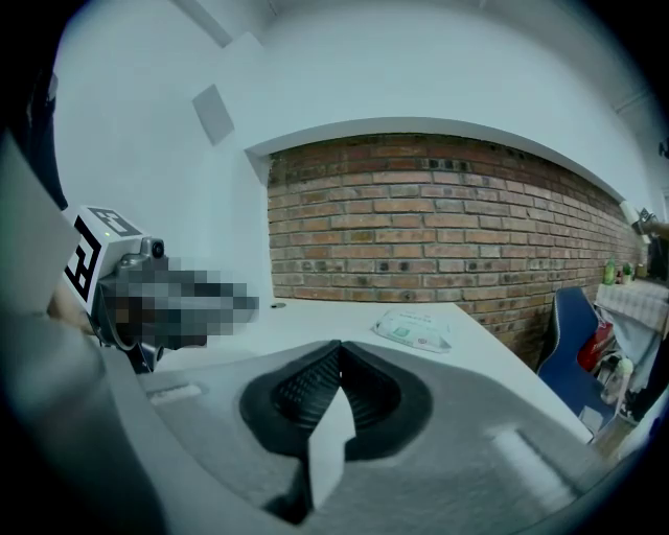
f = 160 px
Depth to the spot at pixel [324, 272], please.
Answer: 668 millimeters
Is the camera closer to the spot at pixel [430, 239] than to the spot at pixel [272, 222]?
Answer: yes
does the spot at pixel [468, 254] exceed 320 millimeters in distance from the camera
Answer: yes
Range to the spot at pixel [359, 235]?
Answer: 621 millimeters
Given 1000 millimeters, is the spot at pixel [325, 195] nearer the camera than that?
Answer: yes
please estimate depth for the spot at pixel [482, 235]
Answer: 508 millimeters
